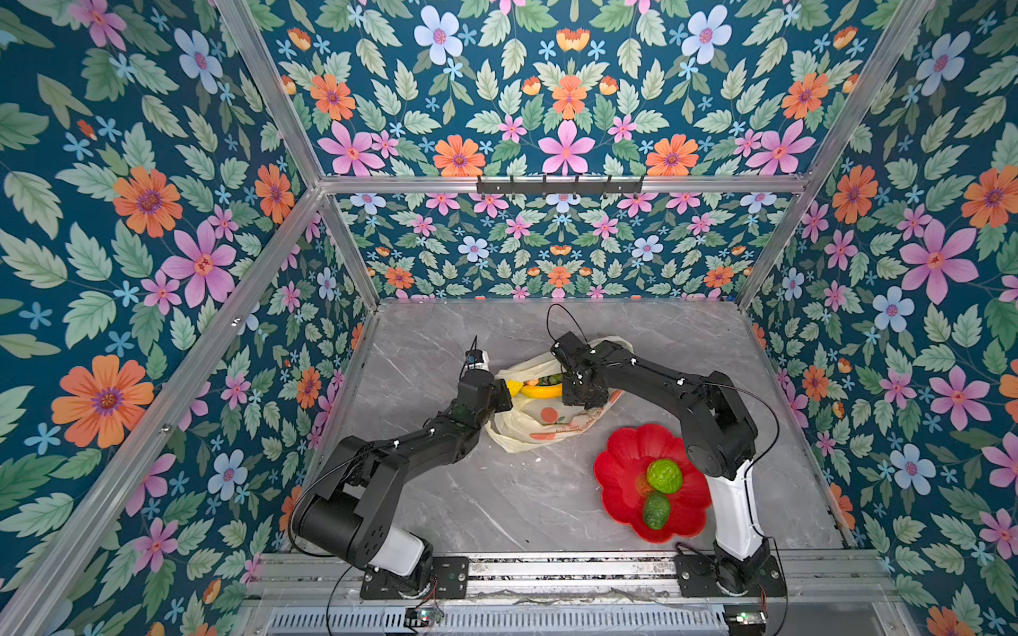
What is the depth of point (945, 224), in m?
0.654
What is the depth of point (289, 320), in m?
0.883
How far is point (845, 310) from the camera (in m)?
0.867
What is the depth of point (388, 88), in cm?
79.8
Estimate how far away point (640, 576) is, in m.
0.767
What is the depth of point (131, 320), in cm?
54.4
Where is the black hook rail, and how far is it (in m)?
(610, 186), 0.933 m
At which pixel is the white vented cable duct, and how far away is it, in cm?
(589, 620), 71.6 cm
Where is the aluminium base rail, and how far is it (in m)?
(625, 581), 0.754 m
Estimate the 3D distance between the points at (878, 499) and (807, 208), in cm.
68.2
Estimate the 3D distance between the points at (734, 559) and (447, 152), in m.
1.000
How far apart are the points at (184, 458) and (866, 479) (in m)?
1.279
